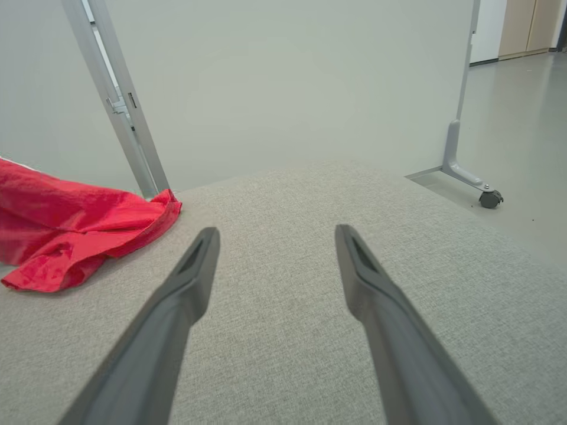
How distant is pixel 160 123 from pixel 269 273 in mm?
595

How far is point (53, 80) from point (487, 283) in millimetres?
827

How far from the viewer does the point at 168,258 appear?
1.035ft

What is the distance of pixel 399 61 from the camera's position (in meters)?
0.845

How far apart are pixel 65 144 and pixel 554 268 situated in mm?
877

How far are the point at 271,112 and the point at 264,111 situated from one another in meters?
0.022

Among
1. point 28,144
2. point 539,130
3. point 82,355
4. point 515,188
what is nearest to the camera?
point 82,355

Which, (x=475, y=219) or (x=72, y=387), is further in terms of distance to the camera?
(x=475, y=219)

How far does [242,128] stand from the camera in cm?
78.8

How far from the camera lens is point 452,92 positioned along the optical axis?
3.136 feet

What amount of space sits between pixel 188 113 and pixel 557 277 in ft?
2.413

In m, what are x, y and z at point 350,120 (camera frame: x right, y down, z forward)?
(0.200, -0.276, 0.885)

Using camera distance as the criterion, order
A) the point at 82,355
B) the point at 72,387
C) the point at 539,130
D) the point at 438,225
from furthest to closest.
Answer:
the point at 539,130, the point at 438,225, the point at 82,355, the point at 72,387

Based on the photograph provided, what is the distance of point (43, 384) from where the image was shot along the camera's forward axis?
0.204 meters

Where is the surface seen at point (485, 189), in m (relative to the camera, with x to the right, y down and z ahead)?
(0.658, -0.076, 0.976)

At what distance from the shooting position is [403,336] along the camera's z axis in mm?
68

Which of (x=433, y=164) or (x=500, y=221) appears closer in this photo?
(x=500, y=221)

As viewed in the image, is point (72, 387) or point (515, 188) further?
point (515, 188)

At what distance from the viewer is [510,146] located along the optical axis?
54.42 inches

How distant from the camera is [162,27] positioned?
0.625 m

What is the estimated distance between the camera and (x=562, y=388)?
18.7cm

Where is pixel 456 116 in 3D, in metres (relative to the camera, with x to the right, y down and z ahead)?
(0.582, -0.324, 1.007)

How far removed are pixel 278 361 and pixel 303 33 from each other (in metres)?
0.760
